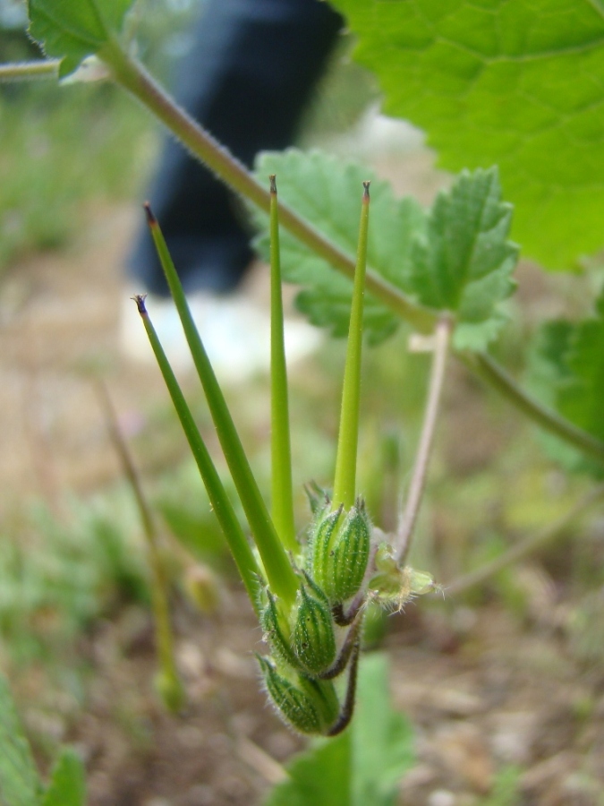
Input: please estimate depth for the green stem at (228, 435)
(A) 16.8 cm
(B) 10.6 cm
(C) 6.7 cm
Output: C
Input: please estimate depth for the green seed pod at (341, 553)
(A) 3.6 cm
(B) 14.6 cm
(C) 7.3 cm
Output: C
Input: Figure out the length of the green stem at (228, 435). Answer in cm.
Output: 2.4 cm
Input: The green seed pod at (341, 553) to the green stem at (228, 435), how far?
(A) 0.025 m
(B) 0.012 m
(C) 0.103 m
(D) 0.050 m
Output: B
